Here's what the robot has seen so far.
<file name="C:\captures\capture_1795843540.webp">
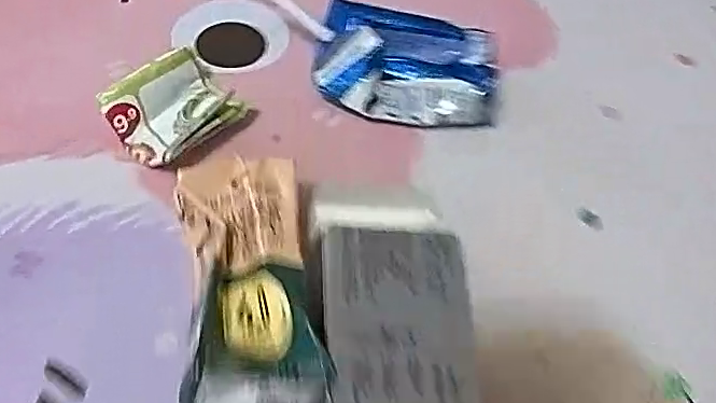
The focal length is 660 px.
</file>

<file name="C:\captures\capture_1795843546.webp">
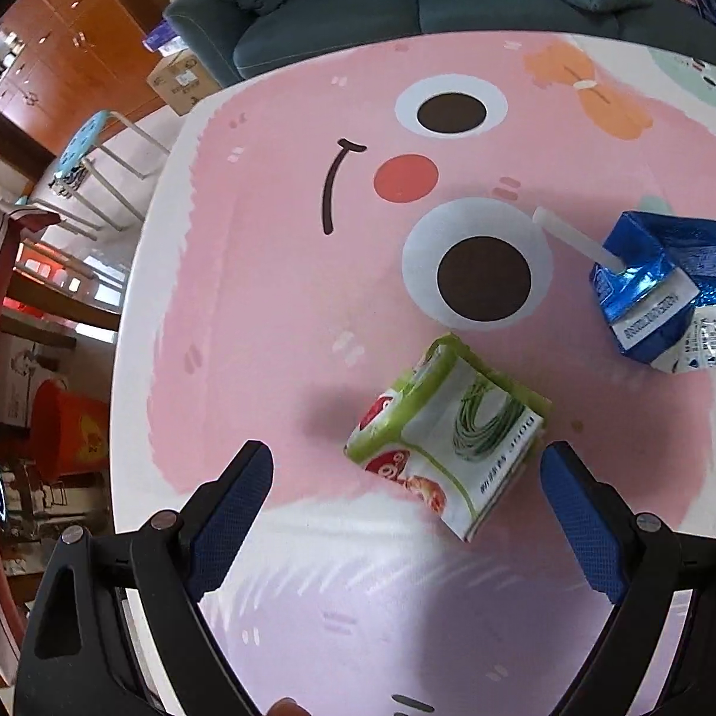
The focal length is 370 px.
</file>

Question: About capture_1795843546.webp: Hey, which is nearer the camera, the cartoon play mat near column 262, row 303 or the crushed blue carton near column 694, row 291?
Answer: The crushed blue carton

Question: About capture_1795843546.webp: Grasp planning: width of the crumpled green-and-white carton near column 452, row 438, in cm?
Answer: 5.5 cm

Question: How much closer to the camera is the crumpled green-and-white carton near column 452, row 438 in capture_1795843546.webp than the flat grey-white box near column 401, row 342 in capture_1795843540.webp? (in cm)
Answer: 13.9 cm

